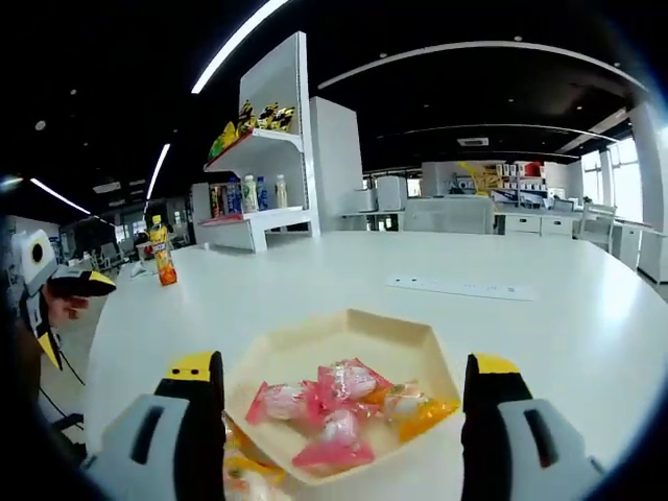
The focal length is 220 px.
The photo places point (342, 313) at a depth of 0.3 m.
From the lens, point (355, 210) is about 3.1 m away.
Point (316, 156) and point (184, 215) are 5.0 m apart.
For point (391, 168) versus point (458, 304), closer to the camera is point (458, 304).
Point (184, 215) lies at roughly 5.2 m from the camera.
